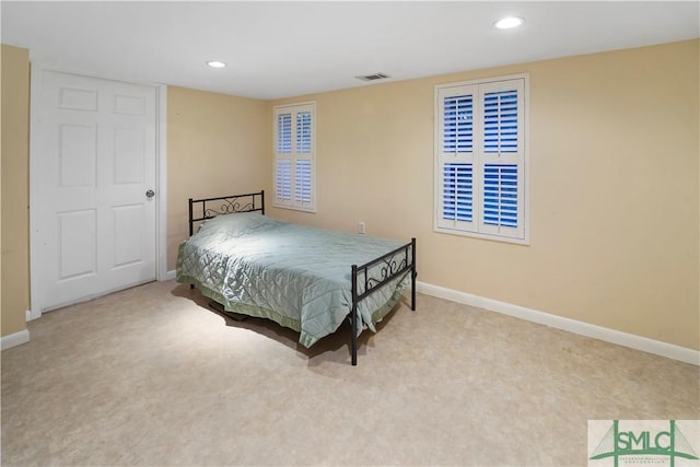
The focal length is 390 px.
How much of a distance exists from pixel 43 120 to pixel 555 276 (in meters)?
4.54

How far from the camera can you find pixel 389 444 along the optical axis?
194 centimetres

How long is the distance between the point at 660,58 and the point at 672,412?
89.2 inches

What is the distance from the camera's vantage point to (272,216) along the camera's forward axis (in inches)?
211

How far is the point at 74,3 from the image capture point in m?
2.09

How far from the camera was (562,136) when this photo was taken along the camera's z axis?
3.09 metres

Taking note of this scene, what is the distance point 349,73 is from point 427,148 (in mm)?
1017

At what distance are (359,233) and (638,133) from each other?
2663 mm

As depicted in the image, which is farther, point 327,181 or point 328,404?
point 327,181

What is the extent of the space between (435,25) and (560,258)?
207cm

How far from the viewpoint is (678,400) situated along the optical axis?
7.54ft

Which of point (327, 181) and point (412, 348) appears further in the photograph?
point (327, 181)

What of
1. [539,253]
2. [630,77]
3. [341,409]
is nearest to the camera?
[341,409]

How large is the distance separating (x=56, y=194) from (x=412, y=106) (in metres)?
3.41

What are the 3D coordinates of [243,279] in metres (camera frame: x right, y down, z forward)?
(-0.85, 0.37, 3.14)

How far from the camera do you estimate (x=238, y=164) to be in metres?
5.02

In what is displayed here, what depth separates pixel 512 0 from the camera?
2037mm

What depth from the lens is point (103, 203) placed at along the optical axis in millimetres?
3861

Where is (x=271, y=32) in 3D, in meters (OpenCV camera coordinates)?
(-0.50, -1.29, 2.51)

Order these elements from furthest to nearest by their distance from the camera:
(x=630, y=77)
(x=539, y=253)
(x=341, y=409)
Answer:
(x=539, y=253), (x=630, y=77), (x=341, y=409)

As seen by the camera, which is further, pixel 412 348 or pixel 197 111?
pixel 197 111

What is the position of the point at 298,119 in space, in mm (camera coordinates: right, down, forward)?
(-656, -1436, 4941)

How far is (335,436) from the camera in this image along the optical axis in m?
1.99
